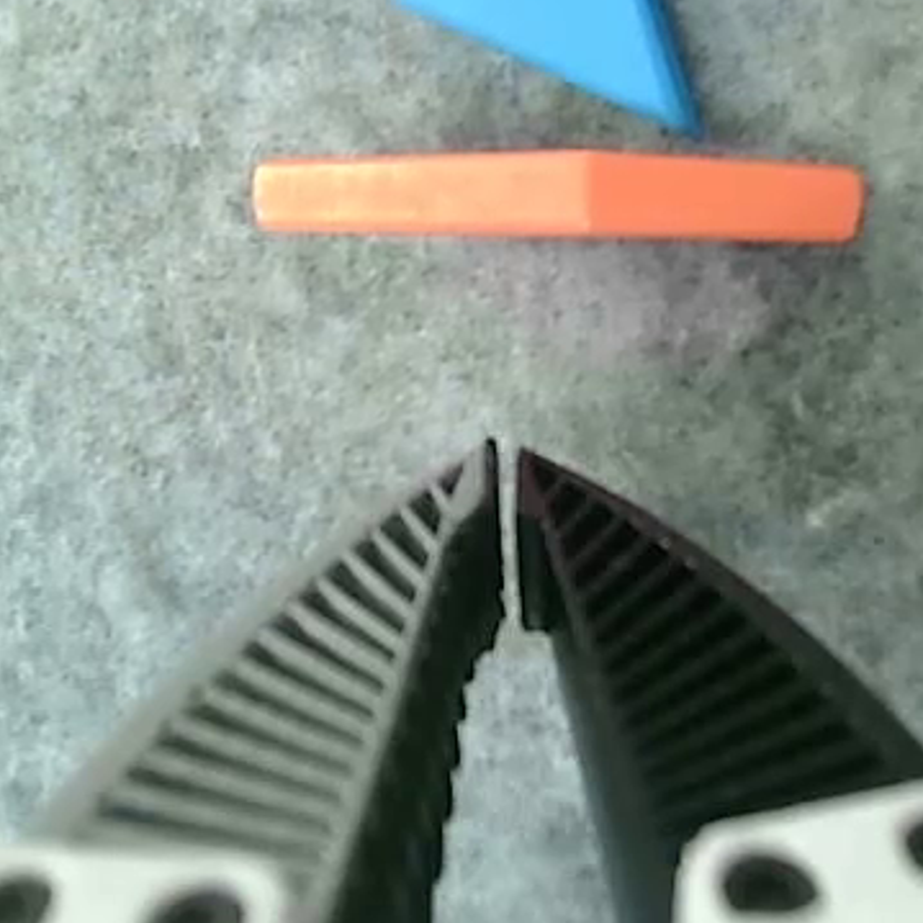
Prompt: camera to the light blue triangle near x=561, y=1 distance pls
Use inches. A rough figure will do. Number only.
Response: 7

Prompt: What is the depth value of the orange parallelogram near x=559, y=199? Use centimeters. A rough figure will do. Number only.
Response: 14

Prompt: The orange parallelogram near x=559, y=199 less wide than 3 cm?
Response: Yes.

